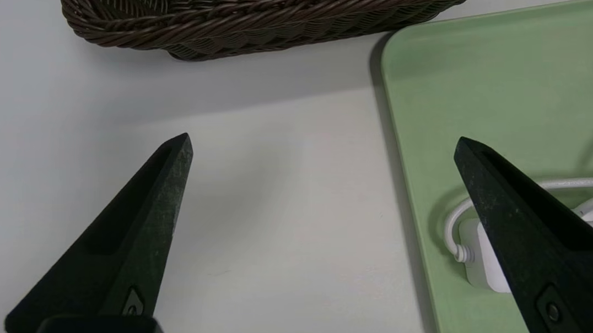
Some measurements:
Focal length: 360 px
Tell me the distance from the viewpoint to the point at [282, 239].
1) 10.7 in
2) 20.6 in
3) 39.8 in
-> 1)
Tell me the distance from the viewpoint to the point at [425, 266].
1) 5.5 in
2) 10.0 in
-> 2)
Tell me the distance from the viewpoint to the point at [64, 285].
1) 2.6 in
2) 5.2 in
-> 1)
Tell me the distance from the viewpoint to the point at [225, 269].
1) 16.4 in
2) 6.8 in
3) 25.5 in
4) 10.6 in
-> 4)
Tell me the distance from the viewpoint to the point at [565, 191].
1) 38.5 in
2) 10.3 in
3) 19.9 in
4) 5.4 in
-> 2)
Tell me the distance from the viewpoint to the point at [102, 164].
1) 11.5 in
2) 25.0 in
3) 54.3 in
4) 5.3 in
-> 1)
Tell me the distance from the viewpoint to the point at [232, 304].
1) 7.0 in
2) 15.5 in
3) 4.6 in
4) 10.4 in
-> 4)
